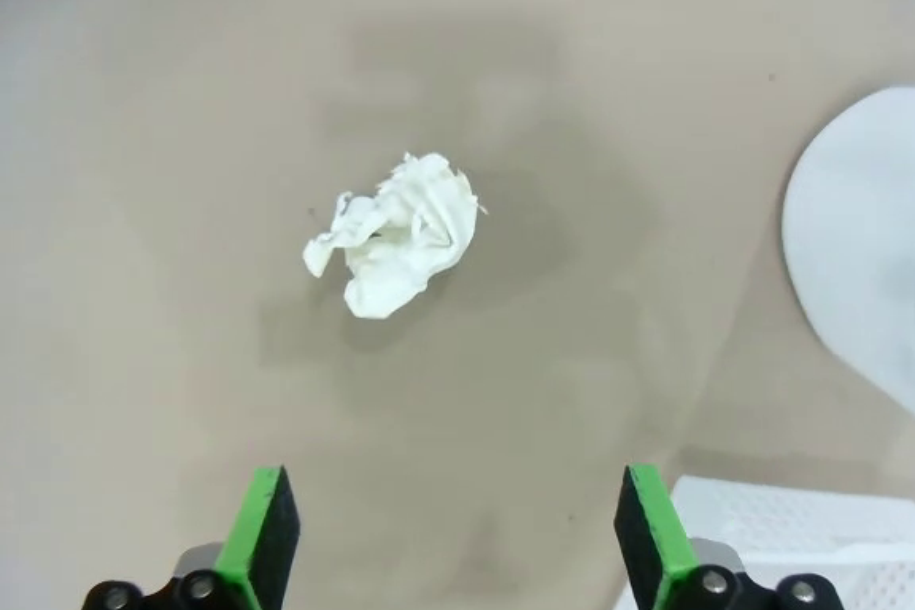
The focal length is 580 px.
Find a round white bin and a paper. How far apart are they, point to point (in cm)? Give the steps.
Round white bin: at (901, 194), depth ≈ 16.0 cm
Paper: at (404, 234), depth ≈ 19.2 cm
Offset in the image plane ≈ 16.9 cm
Depth offset = 19.2 − 16.0 = 3.2 cm
Straight-line distance = √(offset in the image plane² + depth offset²) = √(16.9² + 3.2²) = 17.2 cm
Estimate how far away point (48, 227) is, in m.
0.19
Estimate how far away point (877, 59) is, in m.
0.21
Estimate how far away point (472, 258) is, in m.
0.22
